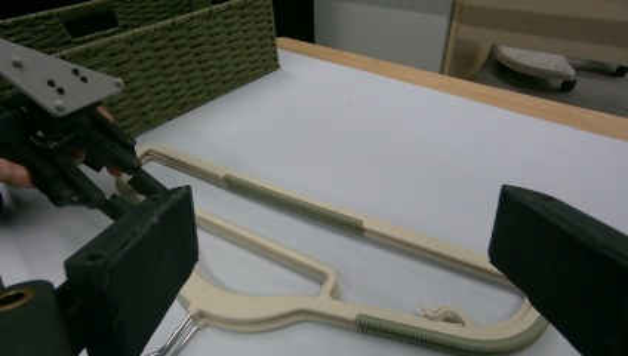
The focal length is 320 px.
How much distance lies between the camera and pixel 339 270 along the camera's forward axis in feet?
0.813

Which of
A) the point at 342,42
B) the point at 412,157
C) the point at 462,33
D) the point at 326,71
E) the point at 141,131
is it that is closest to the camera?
the point at 412,157

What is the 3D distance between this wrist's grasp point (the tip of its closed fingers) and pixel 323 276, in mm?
148

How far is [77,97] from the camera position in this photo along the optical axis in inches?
9.88

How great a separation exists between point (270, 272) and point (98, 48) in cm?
31.3

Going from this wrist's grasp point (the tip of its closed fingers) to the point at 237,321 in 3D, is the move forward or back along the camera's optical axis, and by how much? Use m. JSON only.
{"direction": "forward", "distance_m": 0.108}

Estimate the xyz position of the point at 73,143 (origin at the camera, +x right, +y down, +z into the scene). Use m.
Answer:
(-0.207, -0.030, 0.276)

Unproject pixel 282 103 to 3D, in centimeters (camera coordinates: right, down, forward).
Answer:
(-4.5, -10.6, 46.0)

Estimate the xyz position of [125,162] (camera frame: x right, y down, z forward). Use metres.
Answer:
(-0.173, -0.014, 0.294)

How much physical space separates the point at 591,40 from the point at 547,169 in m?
1.171

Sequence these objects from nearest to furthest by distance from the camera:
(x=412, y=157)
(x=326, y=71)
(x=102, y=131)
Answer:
(x=102, y=131) → (x=412, y=157) → (x=326, y=71)

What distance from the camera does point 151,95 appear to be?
41.3 cm

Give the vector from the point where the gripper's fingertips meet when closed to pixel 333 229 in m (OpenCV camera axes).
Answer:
(0.009, 0.038, 0.167)

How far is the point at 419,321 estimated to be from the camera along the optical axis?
212 mm

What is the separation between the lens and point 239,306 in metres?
0.228

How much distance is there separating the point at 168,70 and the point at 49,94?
0.192m

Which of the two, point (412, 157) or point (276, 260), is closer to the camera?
point (276, 260)

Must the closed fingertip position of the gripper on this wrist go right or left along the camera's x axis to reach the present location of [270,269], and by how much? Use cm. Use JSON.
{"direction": "left", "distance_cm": 4.3}

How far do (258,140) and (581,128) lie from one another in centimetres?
39.1

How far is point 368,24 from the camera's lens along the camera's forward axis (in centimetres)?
162.8

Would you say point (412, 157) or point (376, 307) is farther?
point (412, 157)

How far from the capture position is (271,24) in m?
0.503

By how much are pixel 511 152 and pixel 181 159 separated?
1.174ft

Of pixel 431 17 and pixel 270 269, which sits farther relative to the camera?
pixel 431 17

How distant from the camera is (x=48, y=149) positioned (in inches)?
10.22

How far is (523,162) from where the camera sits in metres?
0.322

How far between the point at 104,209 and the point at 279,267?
16.0 cm
